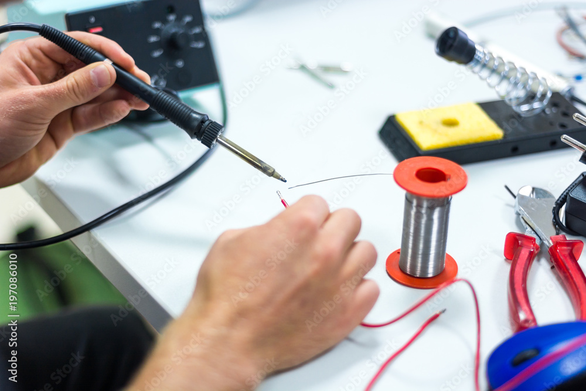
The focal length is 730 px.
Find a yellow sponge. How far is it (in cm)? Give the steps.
Position in the image: (450, 126)
Opposite edges: (395, 118), (501, 129)
Span in pixels = sqrt((501 - 395)^2 + (129 - 118)^2) = 107 px
Real span: about 7.7 cm
Distance = focal length * real span / span in pixels = 730 * 7.7 / 107 = 52.5 cm
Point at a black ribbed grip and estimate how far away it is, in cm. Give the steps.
Position in the image: (136, 86)
Opposite edges: (41, 26), (215, 139)
Span in pixels = sqrt((215 - 41)^2 + (139 - 26)^2) = 207 px
Real span: about 13.7 cm
Distance = focal length * real span / span in pixels = 730 * 13.7 / 207 = 48.3 cm
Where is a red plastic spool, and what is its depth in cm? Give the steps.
Position in the image: (427, 187)
Opposite edges: (418, 288), (432, 156)
Span in pixels = sqrt((432 - 418)^2 + (288 - 156)^2) = 133 px
Real span: about 7.2 cm
Distance = focal length * real span / span in pixels = 730 * 7.2 / 133 = 39.5 cm
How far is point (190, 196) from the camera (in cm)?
50.0
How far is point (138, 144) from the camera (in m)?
0.558
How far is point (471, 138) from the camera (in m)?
0.513
